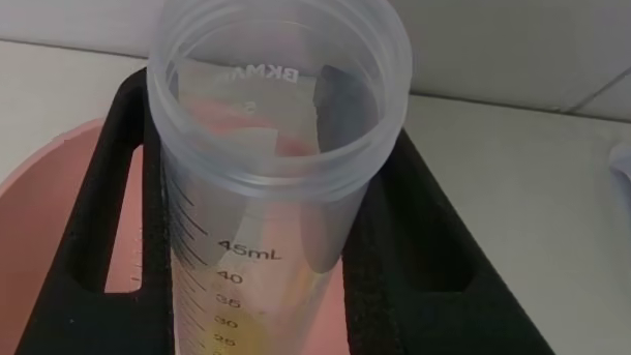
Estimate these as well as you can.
Along the viewing direction, how far away is the point at (535, 211)? (in cm) Answer: 35.1 cm.
From the camera, how far is the point at (431, 122)? (in cm) Answer: 35.2 cm.
If I'm looking through this camera, how far away is the point at (458, 350)? (in cm) Answer: 7.7 cm.
Tell me how far into the scene the point at (293, 186) sits, measured from the camera. (in cm) Answer: 8.9 cm.
Quick sanity check: the point at (473, 117) more than 27 cm out from the camera? (yes/no) Answer: Yes.
At what distance from the camera does the point at (611, 1) appear? (in cm) Answer: 29.6 cm.
I'd like the distance from the camera to the point at (21, 288). (in cm) Answer: 22.2 cm.
